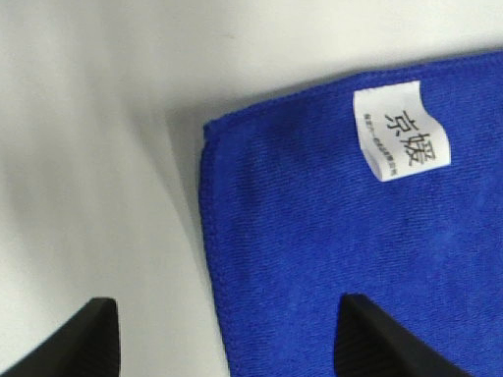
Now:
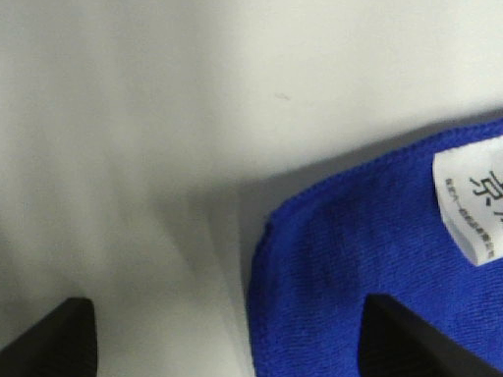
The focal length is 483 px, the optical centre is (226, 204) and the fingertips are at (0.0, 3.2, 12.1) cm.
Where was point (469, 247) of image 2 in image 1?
[376, 167]
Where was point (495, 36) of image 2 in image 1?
out of view
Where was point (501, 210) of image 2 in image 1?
[406, 139]
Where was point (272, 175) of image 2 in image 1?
[219, 100]
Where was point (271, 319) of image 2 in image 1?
[220, 222]
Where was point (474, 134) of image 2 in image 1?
[387, 78]
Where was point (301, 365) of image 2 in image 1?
[245, 264]
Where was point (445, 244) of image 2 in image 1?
[367, 172]
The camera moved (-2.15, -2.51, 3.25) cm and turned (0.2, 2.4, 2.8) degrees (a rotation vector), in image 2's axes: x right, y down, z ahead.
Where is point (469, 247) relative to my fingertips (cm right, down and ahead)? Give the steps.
In image 1: (376, 167)
Lens distortion: small
Without the rotation = (376, 167) rotated by (-0.2, -2.4, -2.8) degrees = (352, 162)
Parallax in x = 352 − 469 = -117 px
Pixels from centre = 352 − 226 = 126 px
Depth = (focal length × move right − pixels from centre × move ahead) / parallax = (483 × (-2.15) − 126 × 3.25) / (-117) = (-1038.45 − 409.5) / (-117) = -1447.95 / (-117) = 12.4 cm
Right of the camera = (x − centre x) × depth / focal length = (469 − 226) × 12.4 / 483 = 6.2 cm
Down from the camera = (y − centre y) × depth / focal length = (247 − 204) × 12.4 / 483 = 1.1 cm
Offset = (right, down, depth) − fingertips = (6.2, 1.1, 12.4) − (0.0, 3.2, 12.1) = (6.2, -2.1, 0.3) cm
Would the fingertips close on that exact spot? no
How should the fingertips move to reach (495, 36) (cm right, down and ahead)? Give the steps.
In image 1: out of view, so can't triangulate
Depth ≈ 13.2 cm
Right of the camera = (x − centre x) × depth / focal length = (495 − 226) × 13.2 / 483 = 7.4 cm
Down from the camera = (y − centre y) × depth / focal length = (36 − 204) × 13.2 / 483 = -4.6 cm
Offset = (right, down, depth) − fingertips = (7.4, -4.6, 13.2) − (0.0, 3.2, 12.1) = (7.4, -7.8, 1.1) cm
Would the fingertips close on that exact spot? no
